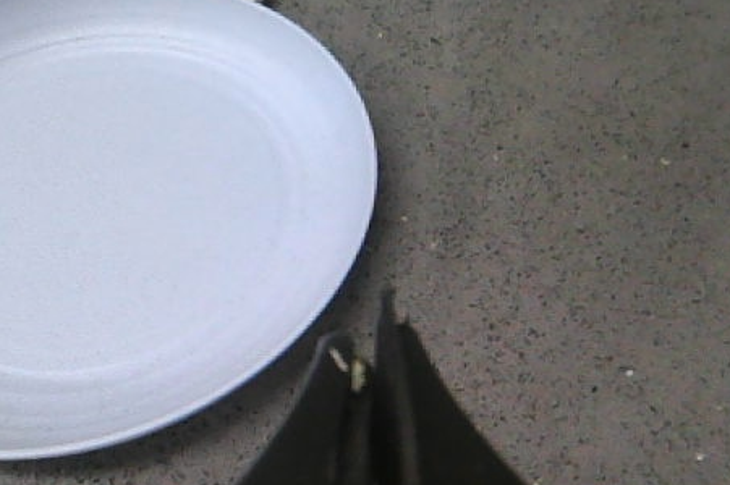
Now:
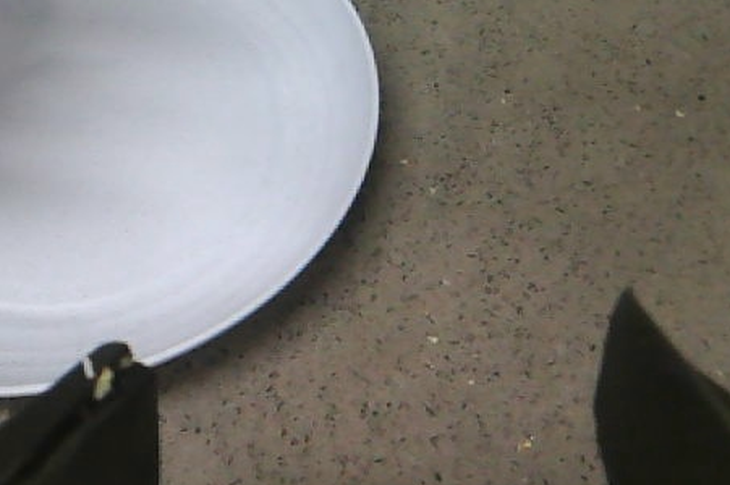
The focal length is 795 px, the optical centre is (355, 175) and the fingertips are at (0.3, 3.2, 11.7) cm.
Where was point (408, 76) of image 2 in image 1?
[405, 138]
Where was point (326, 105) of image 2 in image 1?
[327, 170]
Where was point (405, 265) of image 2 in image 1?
[409, 317]
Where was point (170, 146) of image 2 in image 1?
[182, 215]
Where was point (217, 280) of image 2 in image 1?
[230, 339]
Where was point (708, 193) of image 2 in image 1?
[697, 235]
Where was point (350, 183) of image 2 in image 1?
[353, 242]
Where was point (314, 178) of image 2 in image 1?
[318, 238]
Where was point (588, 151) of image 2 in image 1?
[579, 200]
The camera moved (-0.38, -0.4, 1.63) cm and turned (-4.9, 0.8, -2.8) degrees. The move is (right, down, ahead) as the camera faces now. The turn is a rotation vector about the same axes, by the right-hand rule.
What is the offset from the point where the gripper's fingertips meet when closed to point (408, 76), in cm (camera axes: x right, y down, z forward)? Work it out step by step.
Match in image 1: (405, 138)
Lens distortion: small, but the point shifts too little to triangulate reliably
Depth ~ 33.8 cm
Right of the camera = (x - centre x) * depth / focal length = (408 - 355) * 33.8 / 795 = 2.3 cm
Down from the camera = (y - centre y) * depth / focal length = (76 - 175) * 33.8 / 795 = -4.2 cm
Offset = (right, down, depth) - fingertips = (2.3, -4.2, 33.8) - (0.3, 3.2, 11.7) = (2.0, -7.4, 22.1) cm
Would the fingertips close on that exact spot? no
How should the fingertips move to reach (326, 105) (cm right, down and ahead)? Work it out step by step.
Match in image 1: (327, 170)
Lens distortion: small
Without the rotation = (327, 170) rotated by (4.9, -0.8, 2.8) degrees = (318, 100)
Parallax in x = 318 - 326 = -8 px, too small to triangulate
Depth ~ 30.7 cm
Right of the camera = (x - centre x) * depth / focal length = (326 - 355) * 30.7 / 795 = -1.1 cm
Down from the camera = (y - centre y) * depth / focal length = (105 - 175) * 30.7 / 795 = -2.7 cm
Offset = (right, down, depth) - fingertips = (-1.1, -2.7, 30.7) - (0.3, 3.2, 11.7) = (-1.4, -5.9, 19.0) cm
Would the fingertips close on that exact spot? no
